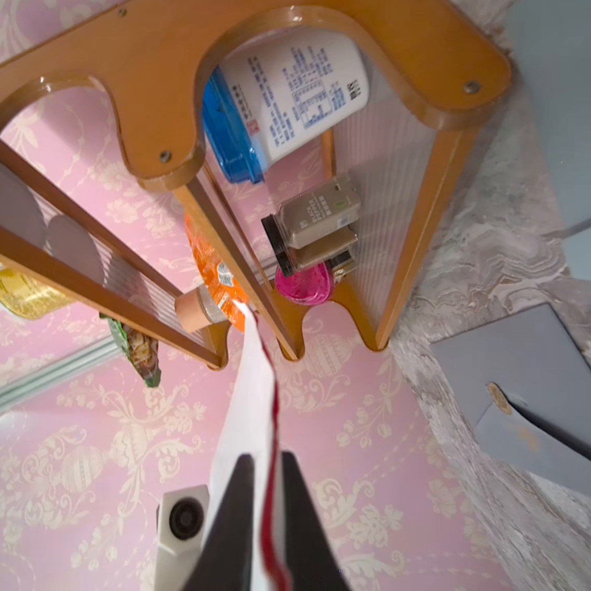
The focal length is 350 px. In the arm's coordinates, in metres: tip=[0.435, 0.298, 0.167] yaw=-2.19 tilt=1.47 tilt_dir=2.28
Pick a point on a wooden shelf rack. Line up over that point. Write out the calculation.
Wooden shelf rack: at (385, 18)
Where the gripper would land: right of the image
Gap right in the image ~ -0.114 m
Gap up in the image ~ -0.111 m
Image right, in the arm's axes = (cos(yaw), sin(yaw)) = (cos(-2.19), sin(-2.19)) = (-0.580, -0.814)
Image up, in the arm's axes = (-sin(yaw), cos(yaw)) = (0.814, -0.580)
Move = gap right * image right + gap up * image up = -0.114 * (-0.580, -0.814) + (-0.111) * (0.814, -0.580) = (-0.024, 0.157) m
Goal = tip + move = (0.435, 0.298) + (-0.024, 0.157) = (0.411, 0.455) m
Distance to move = sqrt((-0.024)**2 + 0.157**2) = 0.159 m
Lined up before the move (within 0.02 m)? 0.159 >= 0.02, so no
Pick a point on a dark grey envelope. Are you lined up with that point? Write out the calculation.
Dark grey envelope: at (543, 396)
Where the gripper would land: right of the image
Gap right in the image ~ 0.112 m (measured parallel to the ground, though from here the point appears left of the landing spot)
Gap up in the image ~ -0.119 m
Image right, in the arm's axes = (cos(yaw), sin(yaw)) = (cos(-2.19), sin(-2.19)) = (-0.580, -0.814)
Image up, in the arm's axes = (-sin(yaw), cos(yaw)) = (0.814, -0.580)
Move = gap right * image right + gap up * image up = 0.112 * (-0.580, -0.814) + (-0.119) * (0.814, -0.580) = (-0.162, -0.022) m
Goal = tip + move = (0.435, 0.298) + (-0.162, -0.022) = (0.273, 0.276) m
Distance to move = sqrt((-0.162)**2 + (-0.022)**2) = 0.163 m
Lined up (within 0.02 m)? 0.163 >= 0.02, so no
